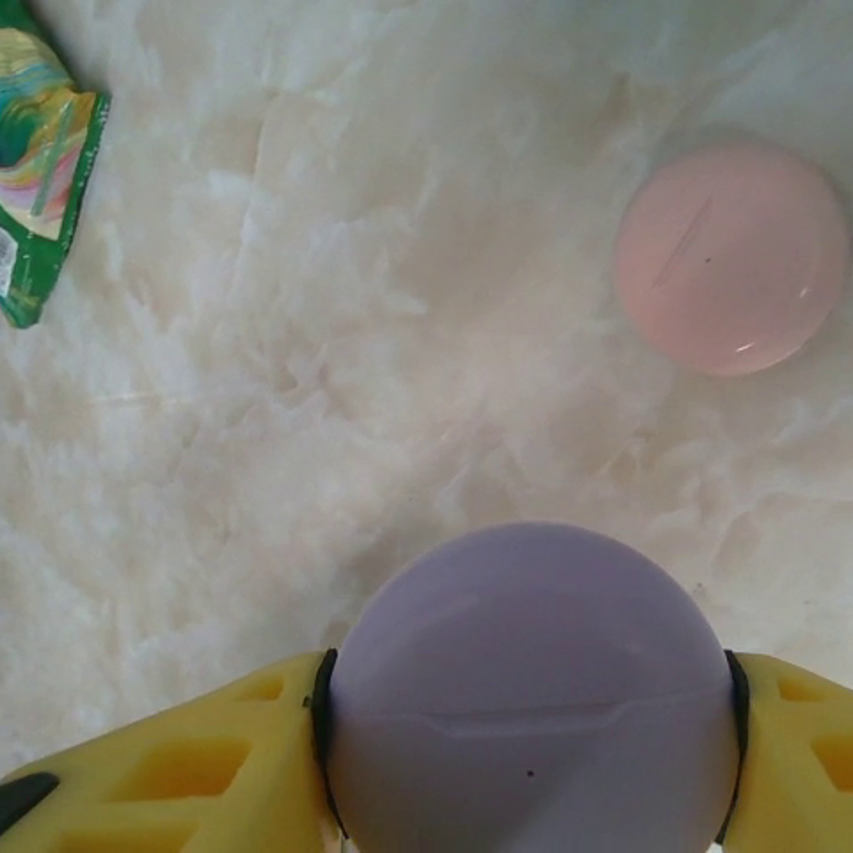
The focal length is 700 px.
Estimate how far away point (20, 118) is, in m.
0.280
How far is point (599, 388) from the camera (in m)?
0.187
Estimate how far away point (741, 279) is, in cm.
14.1
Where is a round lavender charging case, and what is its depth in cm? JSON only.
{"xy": [528, 702], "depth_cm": 7.5}
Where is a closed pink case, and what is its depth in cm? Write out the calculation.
Position in the image: (731, 258)
Endpoints: (648, 339), (818, 169)
Span in pixels = √((818 - 648)² + (339 - 169)²) = 240 px
True span ≈ 4.7 cm
Distance = focal length × true span / span in pixels = 700 × 4.7 / 240 = 13.7 cm
